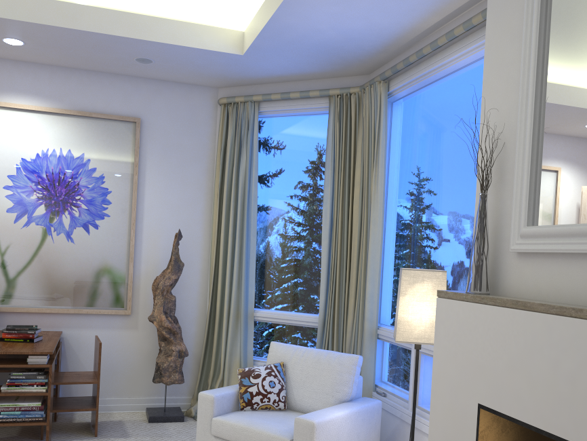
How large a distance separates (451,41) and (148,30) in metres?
1.82

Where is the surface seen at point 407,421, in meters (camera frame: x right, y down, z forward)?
(0.64, 1.12, 3.29)

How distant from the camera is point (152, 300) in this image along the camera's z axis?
4.50 metres

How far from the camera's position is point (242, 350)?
14.3ft

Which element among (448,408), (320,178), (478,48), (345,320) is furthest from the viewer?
(320,178)

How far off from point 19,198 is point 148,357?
147 centimetres

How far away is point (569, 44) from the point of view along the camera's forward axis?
1.84 m

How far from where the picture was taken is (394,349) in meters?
3.56

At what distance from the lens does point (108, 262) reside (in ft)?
14.5

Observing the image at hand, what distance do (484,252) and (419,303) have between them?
568 millimetres

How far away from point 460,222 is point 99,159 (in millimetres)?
2667

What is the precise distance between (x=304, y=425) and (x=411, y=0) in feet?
6.94

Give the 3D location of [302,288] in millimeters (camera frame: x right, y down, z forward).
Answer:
(67, 499, 4369)

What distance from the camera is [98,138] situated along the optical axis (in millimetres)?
4429

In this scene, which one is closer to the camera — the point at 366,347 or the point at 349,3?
the point at 349,3

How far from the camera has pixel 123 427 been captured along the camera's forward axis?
3991 millimetres

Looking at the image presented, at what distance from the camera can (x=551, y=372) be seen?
64.6 inches

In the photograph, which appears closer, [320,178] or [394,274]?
[394,274]

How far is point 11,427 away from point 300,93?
299 cm

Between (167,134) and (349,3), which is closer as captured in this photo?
(349,3)

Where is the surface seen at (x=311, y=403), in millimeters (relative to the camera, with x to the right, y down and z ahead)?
(100, 1015, 3271)

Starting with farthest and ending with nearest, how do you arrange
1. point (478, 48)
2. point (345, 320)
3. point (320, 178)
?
point (320, 178) → point (345, 320) → point (478, 48)

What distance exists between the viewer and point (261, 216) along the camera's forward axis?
4.56 metres
